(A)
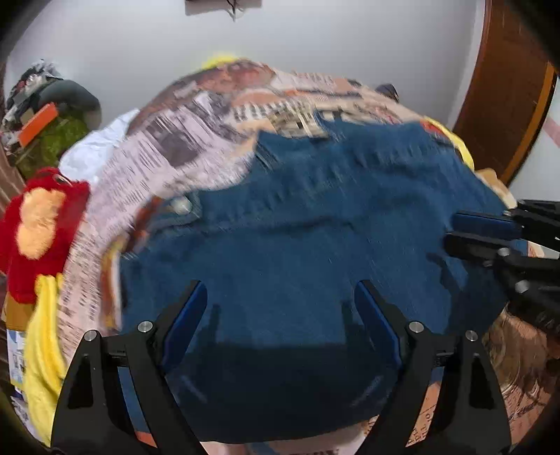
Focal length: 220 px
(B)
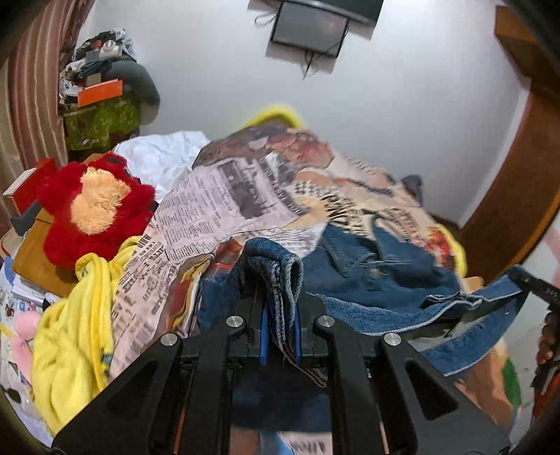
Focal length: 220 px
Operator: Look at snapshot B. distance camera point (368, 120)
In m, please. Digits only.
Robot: 1.262
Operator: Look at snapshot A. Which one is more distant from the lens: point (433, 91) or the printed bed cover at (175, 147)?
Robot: point (433, 91)
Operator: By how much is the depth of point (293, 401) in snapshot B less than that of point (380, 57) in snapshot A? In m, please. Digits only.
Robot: 0.896
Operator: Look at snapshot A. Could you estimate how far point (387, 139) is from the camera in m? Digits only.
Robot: 0.173
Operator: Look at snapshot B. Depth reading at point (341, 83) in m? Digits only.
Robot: 1.110
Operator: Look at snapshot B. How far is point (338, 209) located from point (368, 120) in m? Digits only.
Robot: 1.161
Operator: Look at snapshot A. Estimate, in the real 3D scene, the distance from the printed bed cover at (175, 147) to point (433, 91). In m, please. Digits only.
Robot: 2.063
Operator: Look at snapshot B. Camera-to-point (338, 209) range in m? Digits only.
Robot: 0.450
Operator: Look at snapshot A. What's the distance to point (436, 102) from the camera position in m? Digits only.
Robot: 1.351
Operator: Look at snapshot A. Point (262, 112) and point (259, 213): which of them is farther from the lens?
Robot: point (262, 112)
